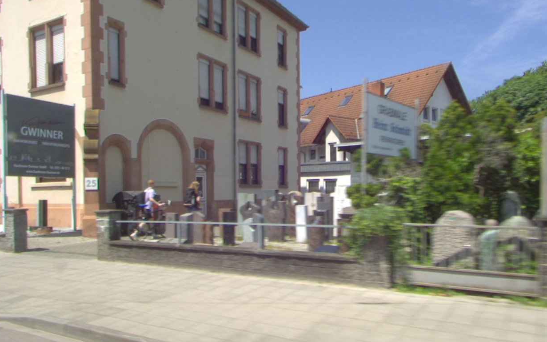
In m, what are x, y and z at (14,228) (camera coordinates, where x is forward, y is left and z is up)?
(11.21, 6.64, -1.42)

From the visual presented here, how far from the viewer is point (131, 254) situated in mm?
8851

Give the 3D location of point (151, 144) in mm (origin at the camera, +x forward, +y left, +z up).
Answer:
(16833, 4656, 961)

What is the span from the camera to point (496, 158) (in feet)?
26.8

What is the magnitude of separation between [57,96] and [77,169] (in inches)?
106

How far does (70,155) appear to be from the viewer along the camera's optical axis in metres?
14.0

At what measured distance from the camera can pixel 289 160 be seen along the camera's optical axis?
26056 millimetres

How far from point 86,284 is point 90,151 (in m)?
7.80

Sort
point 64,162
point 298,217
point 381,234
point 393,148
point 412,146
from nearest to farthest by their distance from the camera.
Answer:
1. point 381,234
2. point 393,148
3. point 412,146
4. point 298,217
5. point 64,162

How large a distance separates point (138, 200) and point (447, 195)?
935 centimetres

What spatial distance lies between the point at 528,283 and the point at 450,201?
2.04 metres

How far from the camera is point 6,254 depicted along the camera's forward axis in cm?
1060

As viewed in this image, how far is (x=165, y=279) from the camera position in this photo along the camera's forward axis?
282 inches

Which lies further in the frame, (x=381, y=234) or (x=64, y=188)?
(x=64, y=188)

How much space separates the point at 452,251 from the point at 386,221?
985 mm

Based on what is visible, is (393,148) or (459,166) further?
(393,148)

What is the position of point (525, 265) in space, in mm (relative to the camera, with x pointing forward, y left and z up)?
(5387, -3175, -1141)

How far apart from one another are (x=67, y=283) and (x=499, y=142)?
809 cm

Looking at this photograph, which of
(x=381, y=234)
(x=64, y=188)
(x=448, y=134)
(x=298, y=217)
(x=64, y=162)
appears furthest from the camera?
(x=64, y=188)

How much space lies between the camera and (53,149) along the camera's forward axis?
533 inches

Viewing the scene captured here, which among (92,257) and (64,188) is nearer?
(92,257)

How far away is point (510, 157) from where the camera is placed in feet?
27.3

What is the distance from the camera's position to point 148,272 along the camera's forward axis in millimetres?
7779
